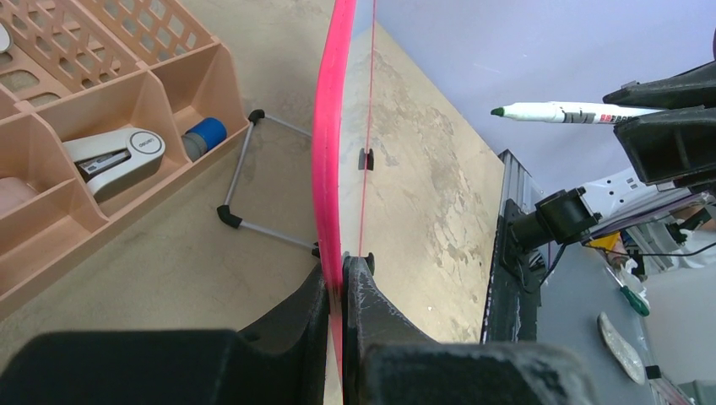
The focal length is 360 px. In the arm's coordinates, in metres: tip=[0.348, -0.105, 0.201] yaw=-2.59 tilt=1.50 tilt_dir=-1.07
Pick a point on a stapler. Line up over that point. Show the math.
Stapler: at (115, 156)
Where the gripper would land: (202, 362)
Error right in the image: about -0.107 m
Error up in the image: about 0.109 m
Image right, in the arm's axes = (cos(yaw), sin(yaw)) = (cos(-2.59), sin(-2.59)) = (-0.852, -0.524)
Image up, in the arm's axes = (-sin(yaw), cos(yaw)) = (0.524, -0.852)
Move = error right * image right + error up * image up = -0.107 * (-0.852, -0.524) + 0.109 * (0.524, -0.852) = (0.148, -0.037) m
Goal = tip + move = (0.348, -0.105) + (0.148, -0.037) = (0.496, -0.142) m
Distance to move = sqrt(0.148^2 + (-0.037)^2) = 0.153 m
Lined up to begin with (within 0.02 m)? 0.153 >= 0.02, so no
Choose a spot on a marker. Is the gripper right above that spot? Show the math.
Marker: at (555, 111)
Where the gripper would land: (202, 362)
Error right in the image: about 0.061 m
Error up in the image: about 0.065 m
Image right, in the arm's axes = (cos(yaw), sin(yaw)) = (cos(-2.59), sin(-2.59)) = (-0.852, -0.524)
Image up, in the arm's axes = (-sin(yaw), cos(yaw)) = (0.524, -0.852)
Move = error right * image right + error up * image up = 0.061 * (-0.852, -0.524) + 0.065 * (0.524, -0.852) = (-0.018, -0.087) m
Goal = tip + move = (0.348, -0.105) + (-0.018, -0.087) = (0.330, -0.192) m
Distance to move = sqrt((-0.018)^2 + (-0.087)^2) = 0.089 m
Lined up (within 0.02 m)? 0.089 >= 0.02, so no
